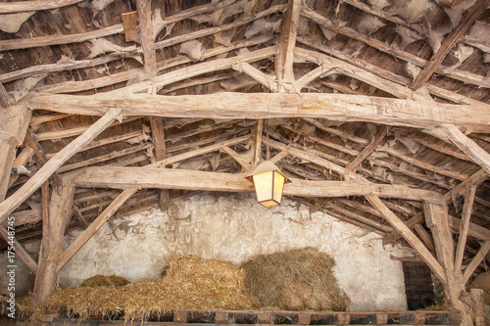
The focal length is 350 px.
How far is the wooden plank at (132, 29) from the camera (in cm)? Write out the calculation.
Endpoints: (131, 11), (136, 42)
True span: about 33.1 cm
Span in the image = sqrt((136 - 131)^2 + (42 - 11)^2) = 31 px
Distance from the camera = focal length * true span / span in the image = 350 * 33.1 / 31 = 373.7 cm
